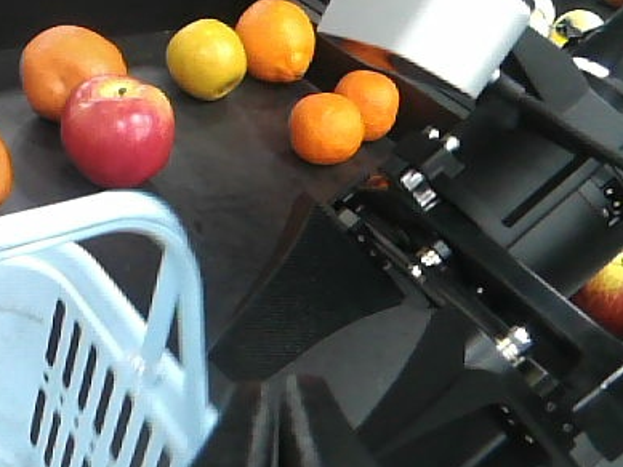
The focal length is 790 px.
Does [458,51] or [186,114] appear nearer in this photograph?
[458,51]

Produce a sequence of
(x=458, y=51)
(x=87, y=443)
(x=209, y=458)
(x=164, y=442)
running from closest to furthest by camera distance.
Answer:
(x=209, y=458)
(x=458, y=51)
(x=164, y=442)
(x=87, y=443)

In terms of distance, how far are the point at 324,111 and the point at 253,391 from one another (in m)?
0.660

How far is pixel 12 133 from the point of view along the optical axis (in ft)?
2.287

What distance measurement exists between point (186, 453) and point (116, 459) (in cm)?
6.8

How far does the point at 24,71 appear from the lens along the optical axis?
0.693 metres

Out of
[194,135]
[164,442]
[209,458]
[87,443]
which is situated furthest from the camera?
[194,135]

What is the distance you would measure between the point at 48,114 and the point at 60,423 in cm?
37.5

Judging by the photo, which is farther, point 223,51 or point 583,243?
point 223,51

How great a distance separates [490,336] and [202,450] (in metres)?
0.160

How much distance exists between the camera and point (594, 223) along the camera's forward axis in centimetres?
22.7

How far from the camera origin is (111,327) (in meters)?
0.362

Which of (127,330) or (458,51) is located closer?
(458,51)

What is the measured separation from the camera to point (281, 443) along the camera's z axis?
0.099 m

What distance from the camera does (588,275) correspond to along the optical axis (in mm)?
250

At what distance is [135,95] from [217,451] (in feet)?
1.904

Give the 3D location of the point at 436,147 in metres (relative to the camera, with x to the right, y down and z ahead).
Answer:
(0.037, -0.026, 0.239)

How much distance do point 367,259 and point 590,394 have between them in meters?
0.088

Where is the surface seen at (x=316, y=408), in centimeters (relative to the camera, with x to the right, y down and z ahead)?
(0.1, 2.3, 10.5)

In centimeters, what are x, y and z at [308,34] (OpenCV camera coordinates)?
(-0.4, -22.0, 87.4)

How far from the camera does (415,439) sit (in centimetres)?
23.9

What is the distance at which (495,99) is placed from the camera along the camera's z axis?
238mm

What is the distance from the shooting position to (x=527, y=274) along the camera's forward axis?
0.745 ft
